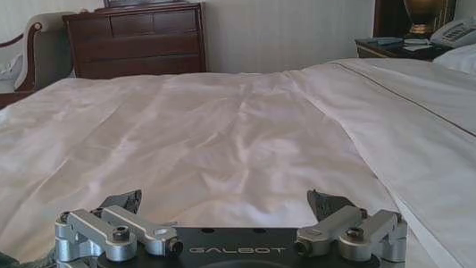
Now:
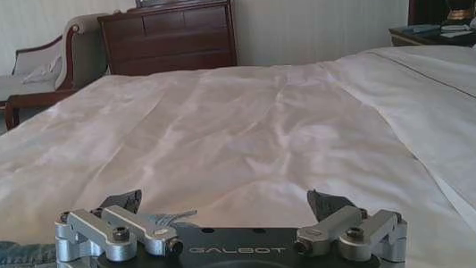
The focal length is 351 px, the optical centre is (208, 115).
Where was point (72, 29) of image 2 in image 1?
[34, 26]
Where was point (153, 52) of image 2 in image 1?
[120, 54]
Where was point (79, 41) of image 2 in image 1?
[41, 40]
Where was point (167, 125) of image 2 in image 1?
[123, 134]
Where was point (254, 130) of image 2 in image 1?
[214, 142]
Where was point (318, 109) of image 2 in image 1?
[281, 121]
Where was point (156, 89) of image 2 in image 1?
[116, 95]
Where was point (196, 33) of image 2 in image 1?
[166, 36]
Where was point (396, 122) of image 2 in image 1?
[359, 138]
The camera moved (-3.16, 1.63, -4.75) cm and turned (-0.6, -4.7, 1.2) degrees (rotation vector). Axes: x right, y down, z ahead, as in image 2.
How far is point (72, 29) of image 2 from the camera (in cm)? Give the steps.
Same point in image 1: (34, 26)
Lens distortion: small
Without the rotation = (34, 26) rotated by (0.6, 4.7, -1.2) degrees = (66, 29)
Disparity in x = 66 - 72 = -6 px, too small to triangulate
Depth by eye ≈ 285.2 cm
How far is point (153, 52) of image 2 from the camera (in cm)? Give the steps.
Same point in image 1: (120, 54)
Lens distortion: small
Without the rotation = (120, 54) rotated by (0.6, 4.7, -1.2) degrees = (149, 53)
Disparity in x = 149 - 153 = -4 px, too small to triangulate
Depth by eye ≈ 309.6 cm
